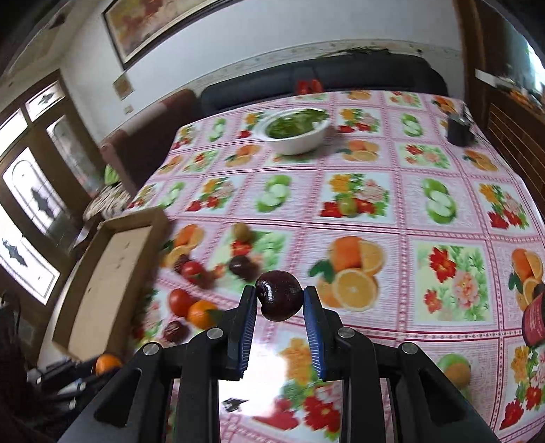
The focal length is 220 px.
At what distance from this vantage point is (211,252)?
286mm

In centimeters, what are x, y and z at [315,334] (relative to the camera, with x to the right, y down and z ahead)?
(1.6, 4.3, 7.3)

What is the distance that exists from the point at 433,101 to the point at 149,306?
739mm

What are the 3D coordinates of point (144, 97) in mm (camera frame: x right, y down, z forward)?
(-1394, -1378, 1777)

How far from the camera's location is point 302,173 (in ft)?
1.139

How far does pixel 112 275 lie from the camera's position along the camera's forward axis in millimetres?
303

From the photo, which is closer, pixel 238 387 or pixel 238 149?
pixel 238 387

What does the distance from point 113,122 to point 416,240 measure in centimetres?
327.5

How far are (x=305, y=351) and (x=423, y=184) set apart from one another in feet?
0.888

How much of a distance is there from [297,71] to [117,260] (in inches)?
57.48

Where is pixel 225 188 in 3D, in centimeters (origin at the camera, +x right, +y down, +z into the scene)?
(-8.6, -6.1, 38.5)

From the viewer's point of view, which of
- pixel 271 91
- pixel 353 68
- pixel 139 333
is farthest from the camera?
pixel 271 91

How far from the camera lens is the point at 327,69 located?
1116 millimetres

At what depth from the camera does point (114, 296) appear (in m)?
0.267

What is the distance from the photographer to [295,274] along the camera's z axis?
22.6 cm

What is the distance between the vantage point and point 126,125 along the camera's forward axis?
3.720 feet

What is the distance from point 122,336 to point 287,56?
5.892ft

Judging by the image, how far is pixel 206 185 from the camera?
0.414m

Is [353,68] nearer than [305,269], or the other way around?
[305,269]

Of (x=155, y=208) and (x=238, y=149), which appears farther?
(x=238, y=149)

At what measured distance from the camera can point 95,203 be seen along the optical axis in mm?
1913

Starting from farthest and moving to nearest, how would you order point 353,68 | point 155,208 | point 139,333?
point 353,68 → point 155,208 → point 139,333

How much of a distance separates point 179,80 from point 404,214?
217.8cm
